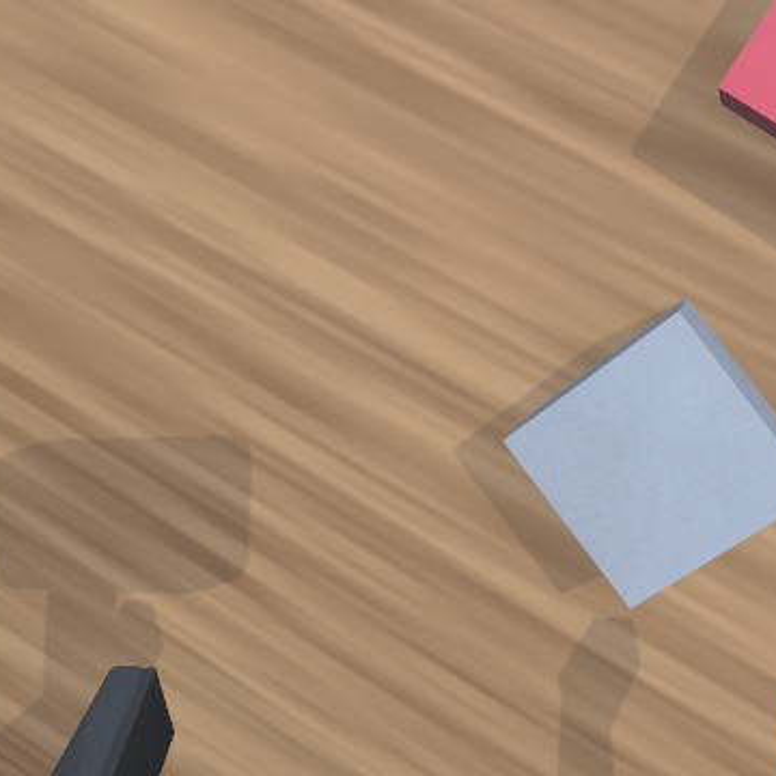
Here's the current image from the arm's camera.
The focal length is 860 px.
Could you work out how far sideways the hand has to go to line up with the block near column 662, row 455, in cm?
Right: 3.0 cm
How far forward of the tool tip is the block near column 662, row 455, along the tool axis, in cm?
3.7 cm
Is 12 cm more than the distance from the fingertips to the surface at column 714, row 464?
Yes
